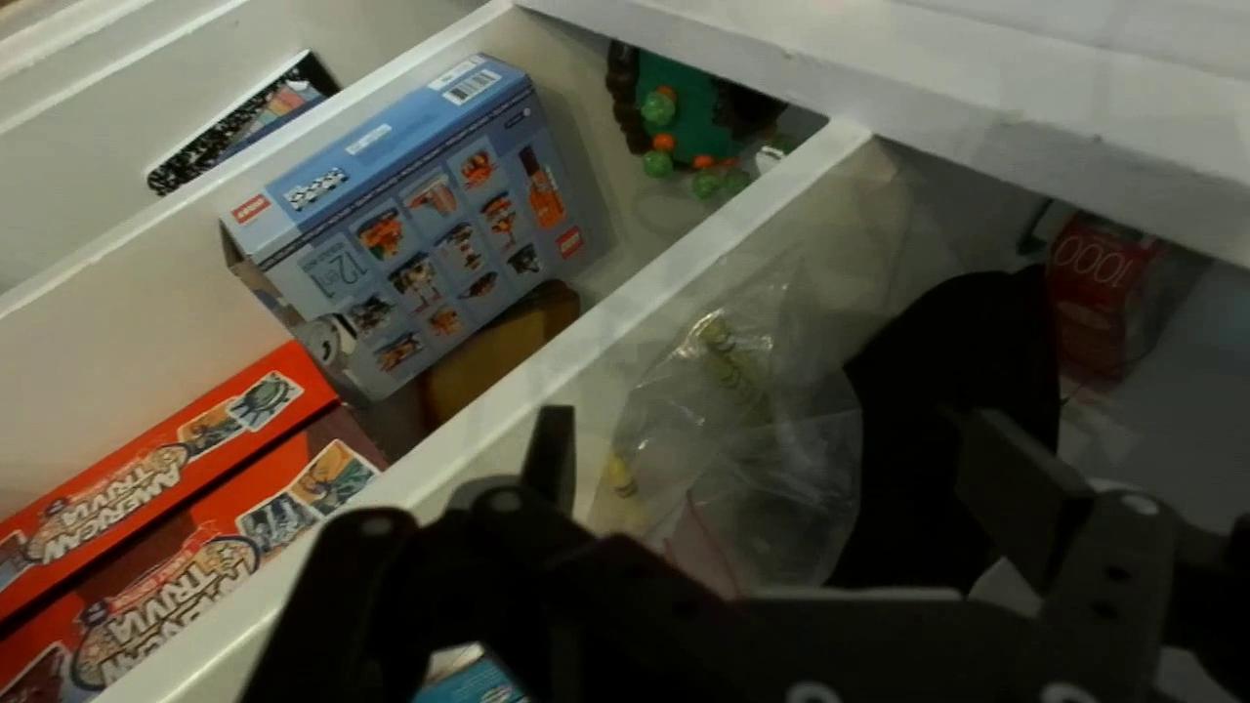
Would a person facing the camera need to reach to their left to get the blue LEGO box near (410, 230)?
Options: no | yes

no

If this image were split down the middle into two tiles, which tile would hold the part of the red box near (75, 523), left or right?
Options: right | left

left

